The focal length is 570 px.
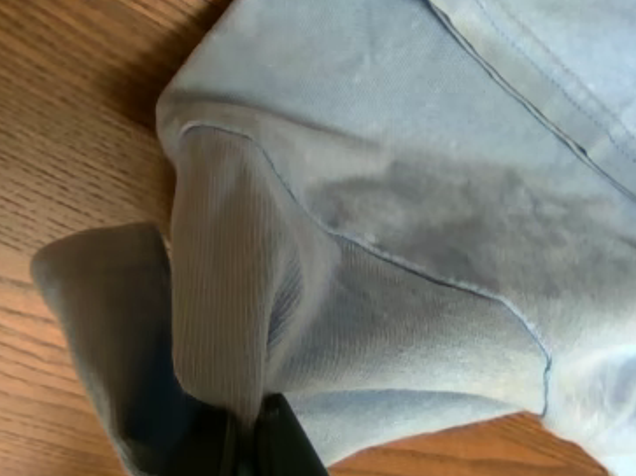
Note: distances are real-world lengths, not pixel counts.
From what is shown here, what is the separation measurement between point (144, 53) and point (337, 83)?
0.060 meters

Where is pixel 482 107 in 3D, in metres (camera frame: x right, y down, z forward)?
(0.054, -0.044, 0.197)

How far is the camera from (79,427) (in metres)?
0.224

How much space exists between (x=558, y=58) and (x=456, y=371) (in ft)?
0.368

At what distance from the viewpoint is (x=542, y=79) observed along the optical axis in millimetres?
196

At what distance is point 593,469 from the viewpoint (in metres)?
0.306

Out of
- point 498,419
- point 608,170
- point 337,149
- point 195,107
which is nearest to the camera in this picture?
point 195,107

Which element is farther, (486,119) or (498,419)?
(498,419)

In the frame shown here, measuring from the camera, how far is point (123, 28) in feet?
0.517

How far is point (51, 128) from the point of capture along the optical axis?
0.545ft

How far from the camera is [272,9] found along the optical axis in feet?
0.532

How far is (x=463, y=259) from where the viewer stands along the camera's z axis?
0.690ft

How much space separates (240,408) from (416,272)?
129 mm

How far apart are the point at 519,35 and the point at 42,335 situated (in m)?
0.193

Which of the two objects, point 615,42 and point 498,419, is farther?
point 498,419

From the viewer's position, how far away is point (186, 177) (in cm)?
14.2

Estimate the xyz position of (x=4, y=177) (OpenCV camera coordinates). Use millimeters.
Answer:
(-100, -19, 170)

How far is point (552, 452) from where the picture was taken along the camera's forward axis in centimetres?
29.2

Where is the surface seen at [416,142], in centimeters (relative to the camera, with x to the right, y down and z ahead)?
(3.2, -3.2, 19.7)

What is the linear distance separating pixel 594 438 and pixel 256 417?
9.35 inches

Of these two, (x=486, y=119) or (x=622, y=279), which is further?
(x=622, y=279)

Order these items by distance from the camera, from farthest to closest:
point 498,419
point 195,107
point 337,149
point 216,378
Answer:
point 498,419
point 337,149
point 195,107
point 216,378

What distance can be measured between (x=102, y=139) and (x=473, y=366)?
5.94 inches
